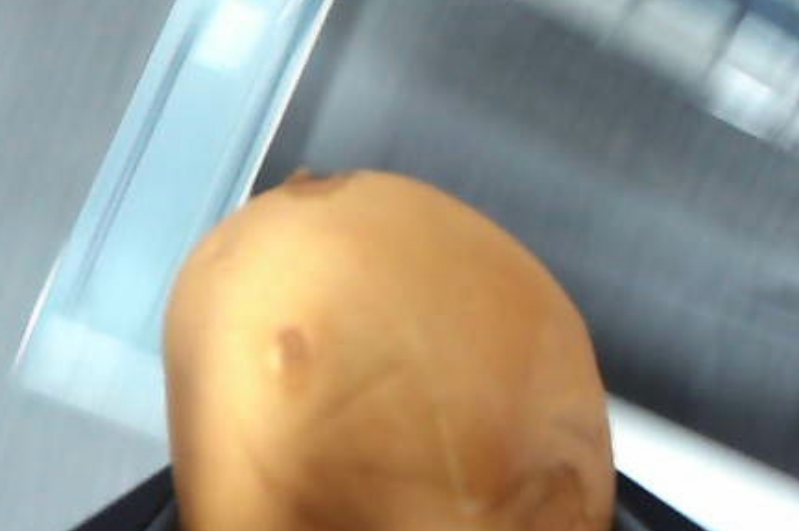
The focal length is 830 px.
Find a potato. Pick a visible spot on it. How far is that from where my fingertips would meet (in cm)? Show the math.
Where the fingertips would meet: at (401, 473), depth ≈ 13.4 cm
Potato: at (384, 397), depth ≈ 8.7 cm
Ahead = object depth - fingertip depth = 8.7 - 13.4 = -4.7 cm
Right of the fingertips ≈ -0.2 cm
Down from the fingertips ≈ -1.7 cm
Distance = sqrt(ahead^2 + right^2 + down^2) = sqrt((-4.7)^2 + (-0.2)^2 + (-1.7)^2) = 5.0 cm
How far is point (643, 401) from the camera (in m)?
0.272
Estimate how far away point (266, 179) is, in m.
0.246
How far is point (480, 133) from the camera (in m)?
0.257
